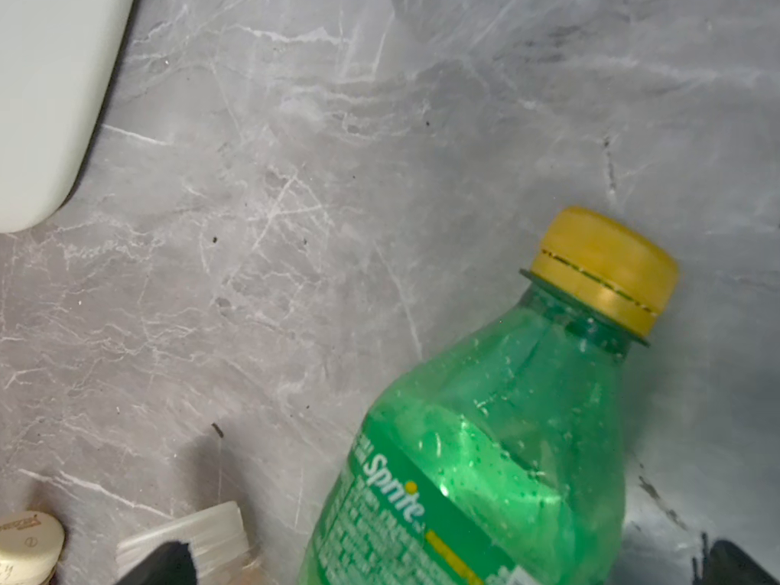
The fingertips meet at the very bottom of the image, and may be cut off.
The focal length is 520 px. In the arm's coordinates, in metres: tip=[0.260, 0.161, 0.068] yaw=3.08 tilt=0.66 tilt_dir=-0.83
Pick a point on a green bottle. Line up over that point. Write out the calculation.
Green bottle: pixel (465, 541)
Where the gripper would land: (440, 567)
Gap right in the image ≈ 0.004 m
Gap up in the image ≈ 0.004 m
Image right, in the arm's axes = (cos(yaw), sin(yaw)) = (cos(3.08), sin(3.08)) = (-0.998, 0.062)
Image up, in the arm's axes = (-sin(yaw), cos(yaw)) = (-0.062, -0.998)
Move = gap right × image right + gap up × image up = 0.004 × (-0.998, 0.062) + 0.004 × (-0.062, -0.998) = (-0.004, -0.004) m
New position = tip + move = (0.260, 0.161) + (-0.004, -0.004) = (0.256, 0.157) m
Length of the move = √((-0.004)² + (-0.004)²) = 0.006 m
Lined up already (within 0.02 m)? 0.006 < 0.02, so yes
